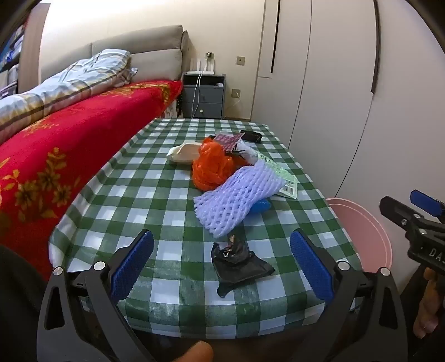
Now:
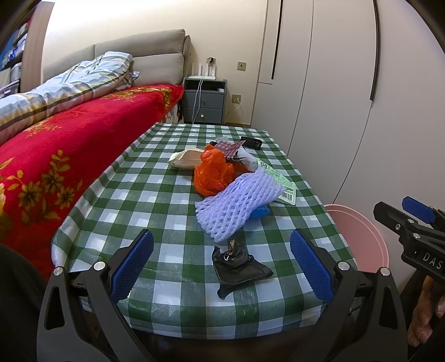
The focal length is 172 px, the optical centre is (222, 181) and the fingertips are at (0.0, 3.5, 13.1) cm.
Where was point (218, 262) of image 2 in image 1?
[217, 259]
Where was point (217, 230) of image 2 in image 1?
[216, 225]
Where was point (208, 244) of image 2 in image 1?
[207, 240]
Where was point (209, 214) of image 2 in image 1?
[208, 209]
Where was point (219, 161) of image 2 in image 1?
[217, 155]
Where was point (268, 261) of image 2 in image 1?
[269, 257]
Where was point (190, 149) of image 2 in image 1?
[188, 143]
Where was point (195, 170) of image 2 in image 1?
[193, 163]
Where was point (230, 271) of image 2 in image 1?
[230, 269]
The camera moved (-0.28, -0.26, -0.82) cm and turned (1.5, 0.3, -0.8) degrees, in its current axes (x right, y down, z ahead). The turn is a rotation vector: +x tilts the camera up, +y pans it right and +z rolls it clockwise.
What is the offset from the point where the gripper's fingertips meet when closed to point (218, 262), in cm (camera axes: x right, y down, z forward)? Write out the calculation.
Same point in image 1: (217, 259)
Lens distortion: small
Corrected for the turn = (217, 259) rotated by (-1.5, -0.3, 0.8) degrees = (215, 264)
Disparity in x = 215 - 218 = -3 px, too small to triangulate
Estimated depth ≈ 18.6 cm
Right of the camera ≈ -0.5 cm
Down from the camera ≈ 9.5 cm
From the fingertips = (right, down, depth) - fingertips = (-0.5, 9.5, 18.6) - (0.0, 3.5, 13.1) = (-0.5, 6.0, 5.5) cm
Between the fingers? no
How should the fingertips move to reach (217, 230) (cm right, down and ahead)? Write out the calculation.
Same point in image 1: (216, 225)
Lens distortion: small
Corrected for the turn = (216, 225) rotated by (-1.5, -0.3, 0.8) degrees = (214, 230)
Disparity in x = 214 - 217 = -3 px, too small to triangulate
Estimated depth ≈ 21.5 cm
Right of the camera ≈ -0.7 cm
Down from the camera ≈ 6.3 cm
From the fingertips = (right, down, depth) - fingertips = (-0.7, 6.3, 21.5) - (0.0, 3.5, 13.1) = (-0.7, 2.8, 8.4) cm
Between the fingers? no
